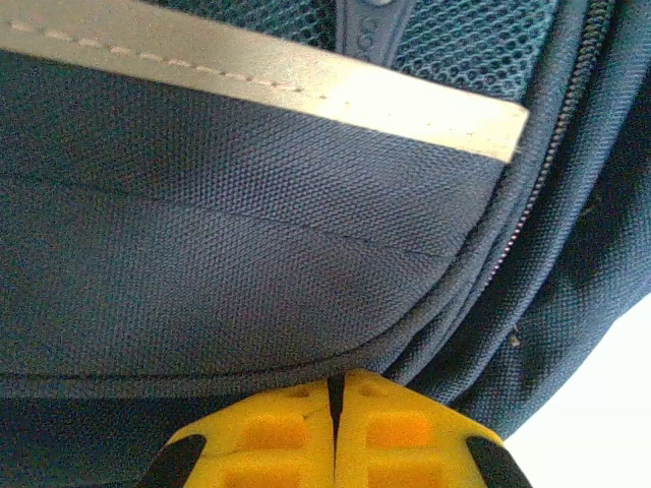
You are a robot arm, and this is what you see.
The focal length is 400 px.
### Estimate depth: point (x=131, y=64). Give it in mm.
About 63 millimeters

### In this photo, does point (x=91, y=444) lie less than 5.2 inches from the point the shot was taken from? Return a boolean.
True

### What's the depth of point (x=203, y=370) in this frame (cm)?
About 8.1 centimeters

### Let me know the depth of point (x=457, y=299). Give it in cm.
About 9.1 centimeters

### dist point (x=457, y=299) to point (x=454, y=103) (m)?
About 0.043 meters

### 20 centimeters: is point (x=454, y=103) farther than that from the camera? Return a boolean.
False

